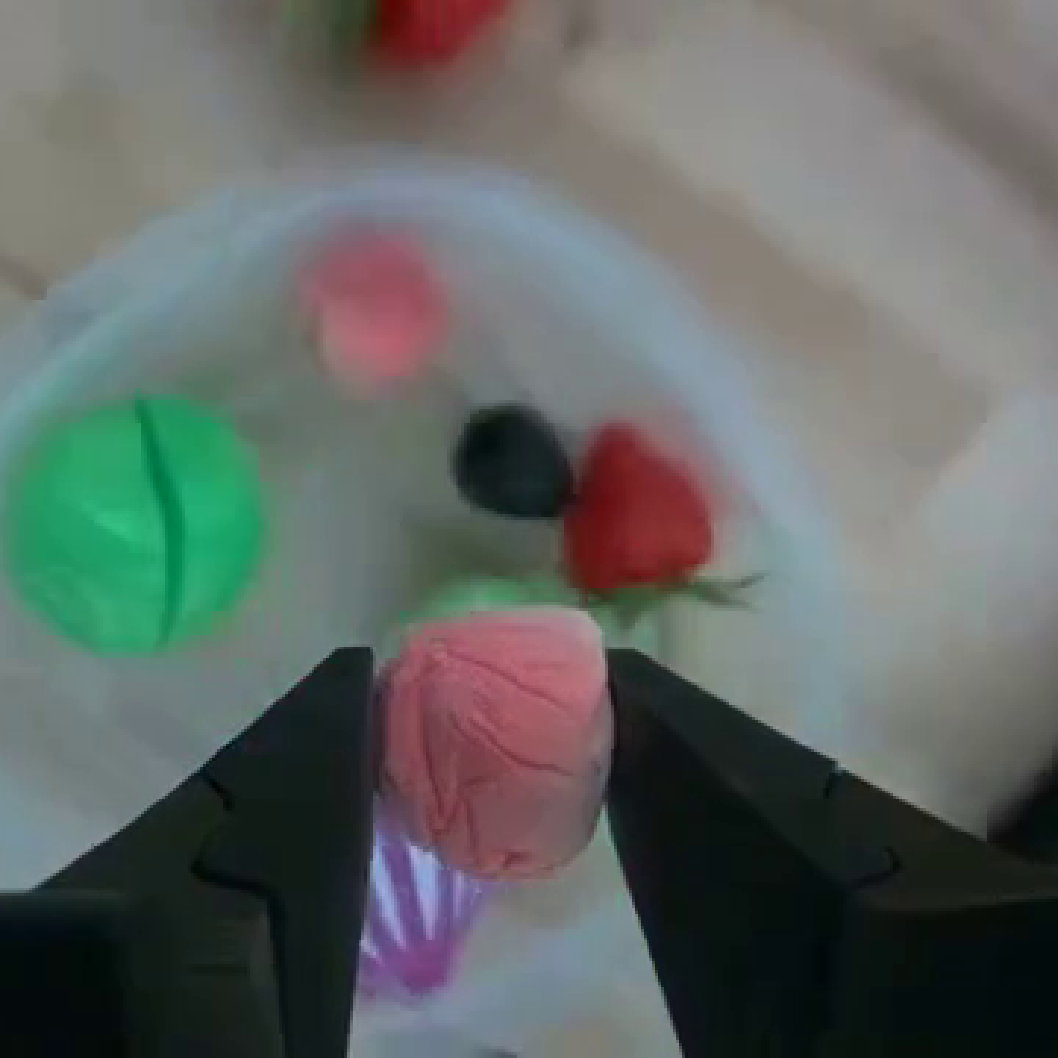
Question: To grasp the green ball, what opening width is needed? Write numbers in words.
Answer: Five centimetres

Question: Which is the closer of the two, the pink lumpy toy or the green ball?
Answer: The pink lumpy toy

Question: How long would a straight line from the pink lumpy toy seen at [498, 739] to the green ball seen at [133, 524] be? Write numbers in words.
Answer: Ten centimetres

